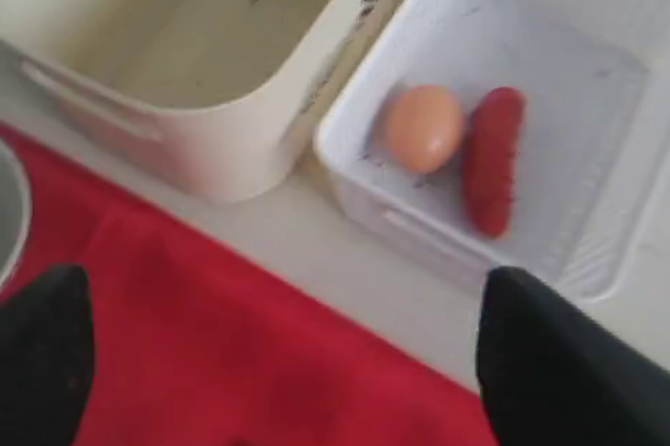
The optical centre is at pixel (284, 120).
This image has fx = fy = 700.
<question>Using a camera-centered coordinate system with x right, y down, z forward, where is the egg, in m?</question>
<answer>[0.078, 0.004, 0.396]</answer>
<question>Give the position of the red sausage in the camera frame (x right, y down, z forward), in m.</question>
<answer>[0.120, 0.023, 0.395]</answer>
